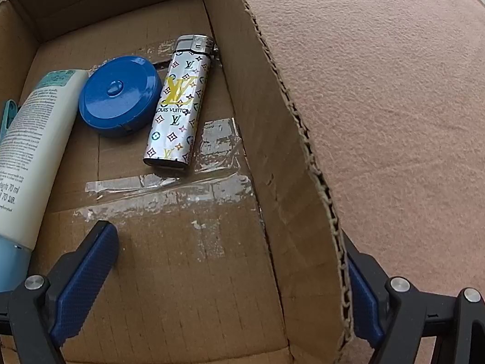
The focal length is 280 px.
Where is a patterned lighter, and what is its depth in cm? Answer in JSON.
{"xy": [170, 147], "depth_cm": 15.2}
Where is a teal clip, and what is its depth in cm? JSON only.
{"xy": [9, 108], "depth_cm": 18.9}
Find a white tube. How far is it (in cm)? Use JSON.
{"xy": [12, 199], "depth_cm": 12.9}
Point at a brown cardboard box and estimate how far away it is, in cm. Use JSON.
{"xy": [220, 317], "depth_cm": 12.5}
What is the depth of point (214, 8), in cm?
18.7
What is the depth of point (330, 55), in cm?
20.7
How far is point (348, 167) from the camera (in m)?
0.161
